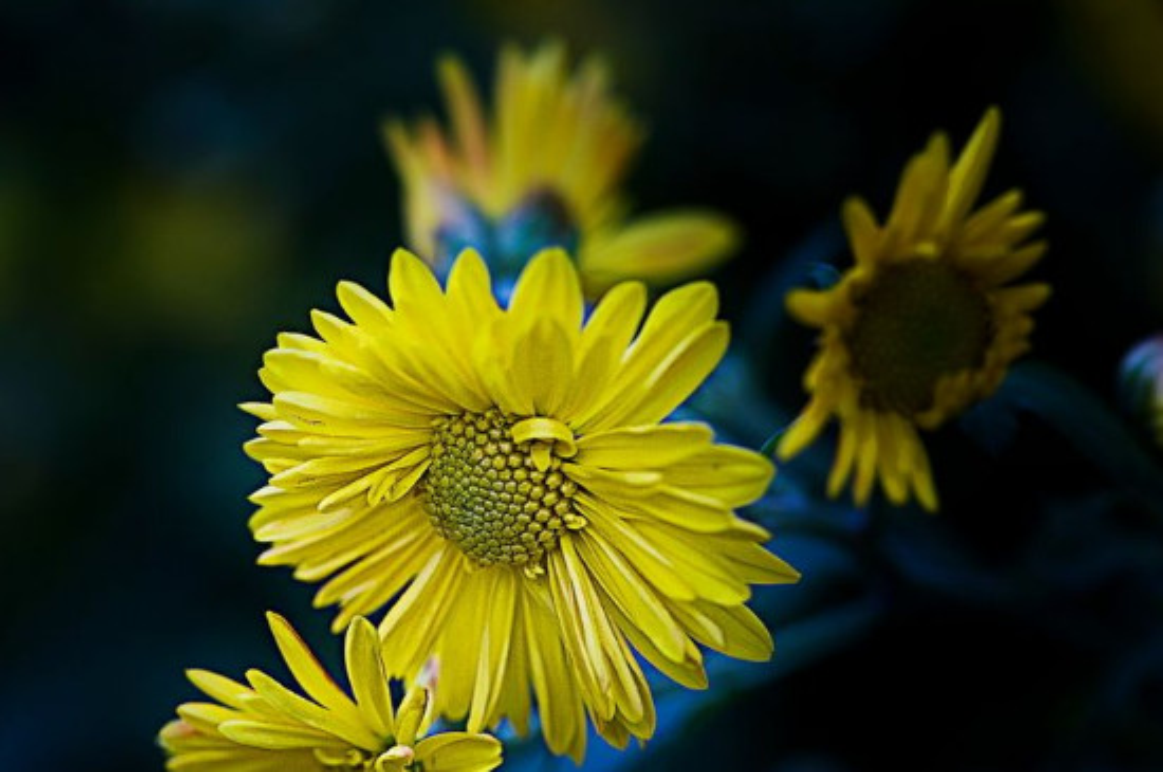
How long do you think the out-of-focus flower behind near (918, 318) is?
A) 4 centimeters
B) 14 centimeters
C) 8 centimeters
D) 2 centimeters
Answer:
A)
Set the gripper width for the yellow daisy-like flower near (517, 491): how wide is it?
A) 3 centimeters
B) 6 centimeters
Answer:
B)
Camera distance of the brown flower center near (916, 333)?
A) 21 centimeters
B) 12 centimeters
Answer:
A)
